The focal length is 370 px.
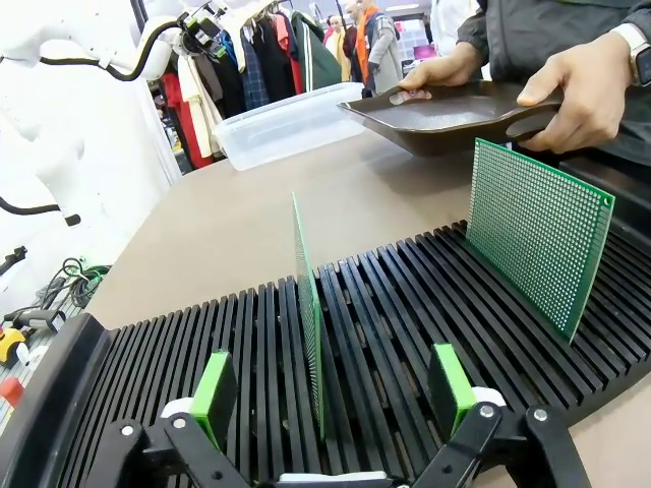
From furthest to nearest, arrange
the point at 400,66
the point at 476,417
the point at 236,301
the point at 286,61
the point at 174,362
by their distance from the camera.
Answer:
the point at 400,66 > the point at 286,61 > the point at 236,301 > the point at 174,362 > the point at 476,417

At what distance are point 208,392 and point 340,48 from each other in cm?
401.3

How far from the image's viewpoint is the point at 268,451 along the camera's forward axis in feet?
0.485

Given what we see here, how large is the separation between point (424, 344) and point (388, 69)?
3.318 metres

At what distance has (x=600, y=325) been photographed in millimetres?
146

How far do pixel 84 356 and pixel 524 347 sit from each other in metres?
0.294

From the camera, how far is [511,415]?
10.1 centimetres

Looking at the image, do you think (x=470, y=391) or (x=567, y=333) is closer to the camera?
(x=470, y=391)

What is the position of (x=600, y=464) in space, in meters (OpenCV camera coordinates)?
(0.116, 0.089, 0.104)

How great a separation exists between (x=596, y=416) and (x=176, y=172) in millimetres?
2336

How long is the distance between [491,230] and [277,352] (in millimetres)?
155

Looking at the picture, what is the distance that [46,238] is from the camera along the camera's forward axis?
121.1 cm

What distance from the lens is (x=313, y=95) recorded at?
2.771 feet

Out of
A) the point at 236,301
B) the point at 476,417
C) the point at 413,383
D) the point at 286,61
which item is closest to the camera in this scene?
the point at 476,417

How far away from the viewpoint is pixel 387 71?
9.821 feet

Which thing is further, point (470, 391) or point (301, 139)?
point (301, 139)

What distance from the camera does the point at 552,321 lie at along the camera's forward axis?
0.161 metres

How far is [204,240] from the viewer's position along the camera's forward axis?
0.434m

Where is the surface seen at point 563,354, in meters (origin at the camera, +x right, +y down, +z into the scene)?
(0.113, 0.048, 0.145)

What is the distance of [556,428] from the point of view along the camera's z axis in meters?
0.086

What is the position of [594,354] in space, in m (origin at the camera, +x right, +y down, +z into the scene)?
(0.126, 0.047, 0.135)

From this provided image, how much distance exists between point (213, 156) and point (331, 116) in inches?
58.21

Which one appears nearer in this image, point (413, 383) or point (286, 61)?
point (413, 383)
